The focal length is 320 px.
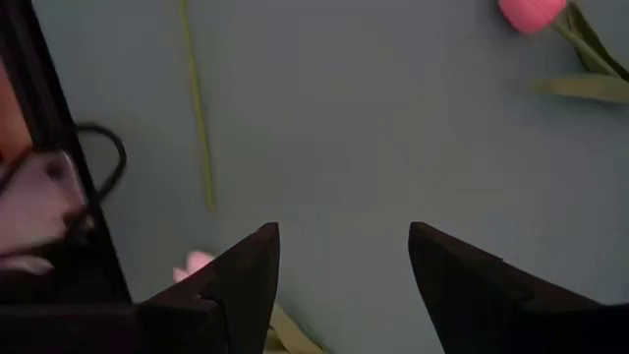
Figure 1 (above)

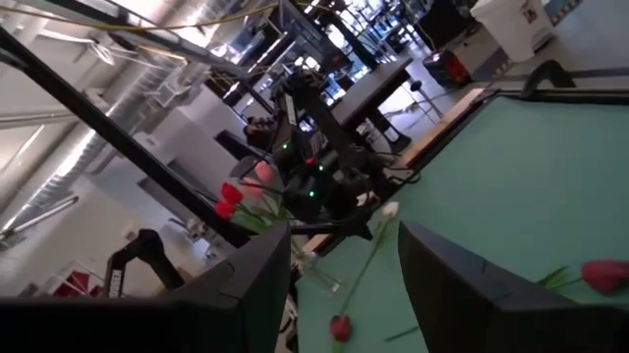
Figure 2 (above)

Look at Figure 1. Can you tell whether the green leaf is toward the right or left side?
right
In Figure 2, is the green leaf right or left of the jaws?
right
